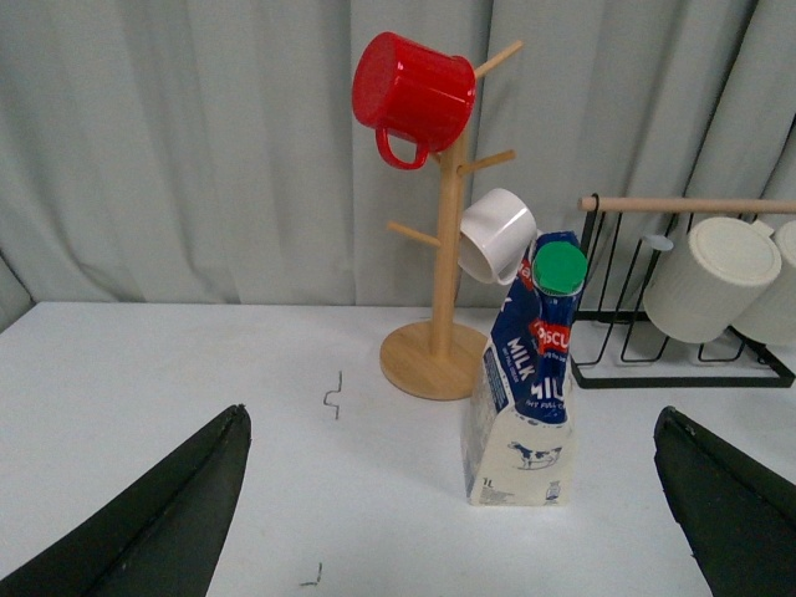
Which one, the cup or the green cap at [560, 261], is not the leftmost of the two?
The green cap.
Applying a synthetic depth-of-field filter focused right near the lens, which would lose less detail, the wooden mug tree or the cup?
The cup.
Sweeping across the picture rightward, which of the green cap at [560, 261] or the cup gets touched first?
The cup.
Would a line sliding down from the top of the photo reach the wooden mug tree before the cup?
No.
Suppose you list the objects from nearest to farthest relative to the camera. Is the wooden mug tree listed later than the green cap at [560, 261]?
Yes.
